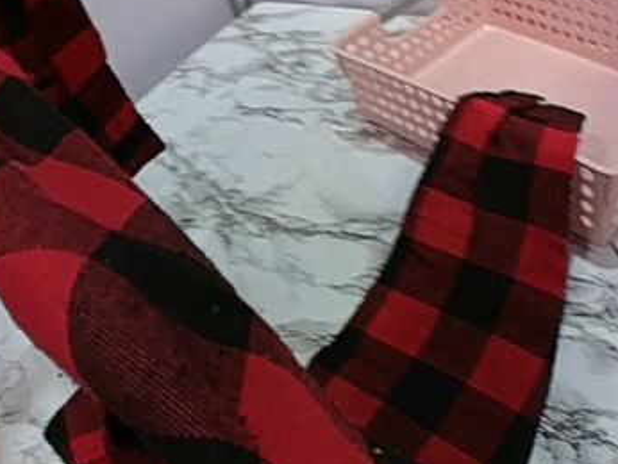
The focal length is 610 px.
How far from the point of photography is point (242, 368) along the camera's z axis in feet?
0.365

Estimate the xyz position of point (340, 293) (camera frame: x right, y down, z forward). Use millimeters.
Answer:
(23, 45, 441)

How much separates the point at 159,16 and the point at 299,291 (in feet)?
1.657

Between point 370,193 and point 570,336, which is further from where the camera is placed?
point 370,193

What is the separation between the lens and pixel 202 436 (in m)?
0.098

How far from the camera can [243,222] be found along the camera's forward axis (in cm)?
52.4

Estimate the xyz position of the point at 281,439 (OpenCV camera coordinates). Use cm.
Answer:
(-0.5, 3.6, 10.2)

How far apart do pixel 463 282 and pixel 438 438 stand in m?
0.106

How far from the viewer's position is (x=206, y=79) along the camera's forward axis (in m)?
0.721

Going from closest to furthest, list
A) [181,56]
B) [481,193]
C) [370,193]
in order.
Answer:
1. [481,193]
2. [370,193]
3. [181,56]

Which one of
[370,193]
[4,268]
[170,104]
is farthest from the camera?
[170,104]

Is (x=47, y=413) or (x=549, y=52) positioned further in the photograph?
(x=549, y=52)

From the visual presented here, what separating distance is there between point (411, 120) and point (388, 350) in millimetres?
202

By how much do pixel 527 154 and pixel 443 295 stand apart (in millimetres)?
108

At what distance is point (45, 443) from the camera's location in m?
0.425

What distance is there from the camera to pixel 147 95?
0.742m

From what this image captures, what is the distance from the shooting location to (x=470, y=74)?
0.566 metres

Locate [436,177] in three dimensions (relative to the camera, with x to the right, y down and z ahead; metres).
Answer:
(0.087, -0.037, 0.410)

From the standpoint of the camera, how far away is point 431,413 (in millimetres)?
352

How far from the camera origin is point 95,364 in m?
0.108

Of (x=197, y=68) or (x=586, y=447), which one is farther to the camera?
(x=197, y=68)

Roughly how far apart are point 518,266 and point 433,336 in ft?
0.235

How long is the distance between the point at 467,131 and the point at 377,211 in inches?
4.56
